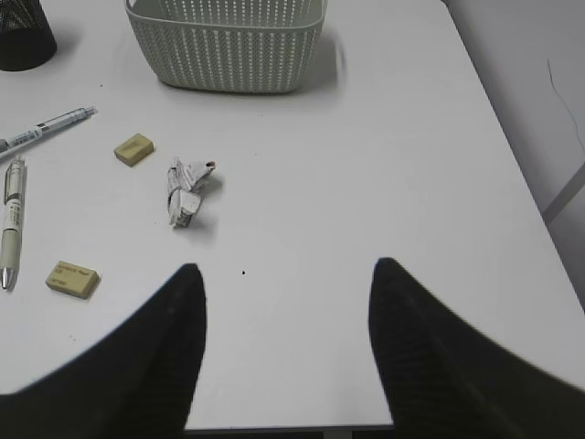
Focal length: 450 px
Which is closer: point <412, 325>, point <137, 233>?
Answer:
point <412, 325>
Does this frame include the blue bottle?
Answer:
No
Is point <93, 247> set back farther from the camera than point <137, 29>?
Answer:
No
Point to the waste paper, then give the depth in mm.
Answer:
<187, 192>, 385 millimetres
